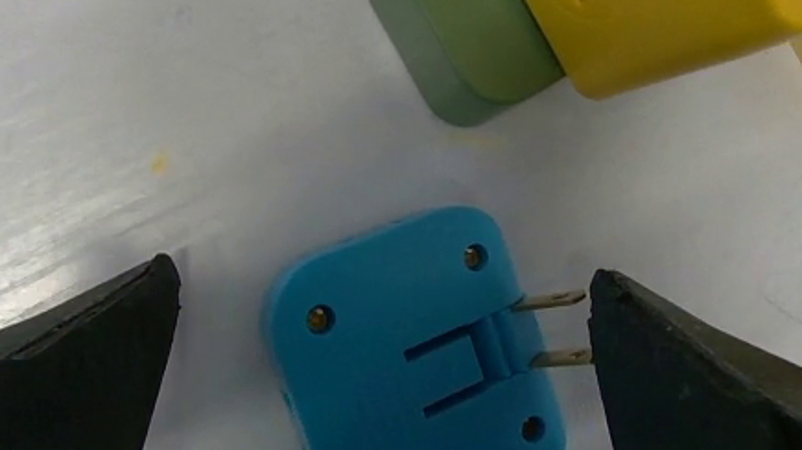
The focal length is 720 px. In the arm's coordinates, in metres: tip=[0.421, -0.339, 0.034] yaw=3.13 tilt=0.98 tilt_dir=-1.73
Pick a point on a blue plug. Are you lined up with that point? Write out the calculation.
Blue plug: at (402, 331)
Going straight down, the gripper lands at: (381, 283)
Gap right in the picture: about 0.004 m
Gap up in the picture: about -0.010 m
Picture right, in the arm's axes = (cos(yaw), sin(yaw)) = (cos(3.13), sin(3.13)) = (-1.000, 0.012)
Picture up, in the arm's axes = (-sin(yaw), cos(yaw)) = (-0.012, -1.000)
Move = gap right * picture right + gap up * picture up = 0.004 * (-1.000, 0.012) + (-0.010) * (-0.012, -1.000) = (-0.004, 0.010) m
New position = tip + move = (0.421, -0.339) + (-0.004, 0.010) = (0.417, -0.329) m
Distance to move = sqrt((-0.004)^2 + 0.010^2) = 0.011 m
Lined up (within 0.02 m)? 0.011 < 0.02, so yes
